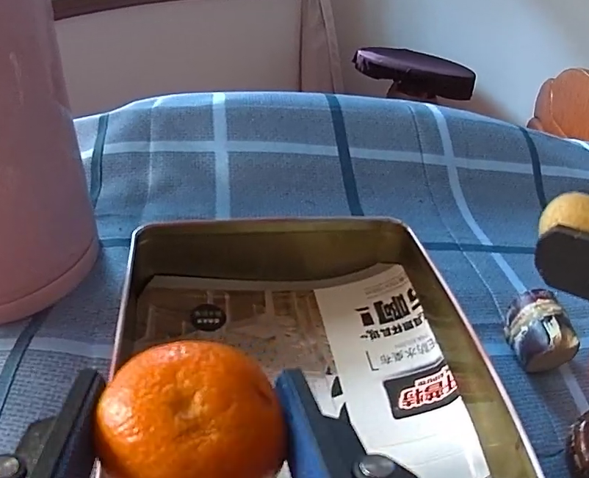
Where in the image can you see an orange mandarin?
(190,429)

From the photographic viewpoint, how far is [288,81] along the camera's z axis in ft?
7.53

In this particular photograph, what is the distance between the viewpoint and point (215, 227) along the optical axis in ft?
0.77

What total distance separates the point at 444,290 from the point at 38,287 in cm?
21.9

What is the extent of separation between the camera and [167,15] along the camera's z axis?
51.79 inches

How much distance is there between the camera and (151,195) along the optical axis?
13.22 inches

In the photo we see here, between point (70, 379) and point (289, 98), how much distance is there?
1.009 feet

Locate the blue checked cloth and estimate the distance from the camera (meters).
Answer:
(277,154), 0.370 meters

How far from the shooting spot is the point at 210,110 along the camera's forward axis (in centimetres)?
37.5

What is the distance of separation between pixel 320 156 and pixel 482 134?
0.572 ft

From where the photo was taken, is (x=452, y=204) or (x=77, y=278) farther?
(x=452, y=204)

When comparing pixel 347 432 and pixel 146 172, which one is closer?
pixel 347 432

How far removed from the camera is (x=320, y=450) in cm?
8.4

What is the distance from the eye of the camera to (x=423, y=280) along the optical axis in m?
0.24

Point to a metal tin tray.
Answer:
[417, 462]

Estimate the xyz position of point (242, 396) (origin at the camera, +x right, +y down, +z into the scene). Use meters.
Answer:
(-0.010, 0.034, 0.094)

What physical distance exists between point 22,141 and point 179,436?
0.19 meters

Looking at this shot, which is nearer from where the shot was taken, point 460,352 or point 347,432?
point 347,432

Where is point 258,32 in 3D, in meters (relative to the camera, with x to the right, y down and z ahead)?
(-0.122, -0.936, 1.890)

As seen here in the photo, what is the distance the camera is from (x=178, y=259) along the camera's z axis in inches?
9.48
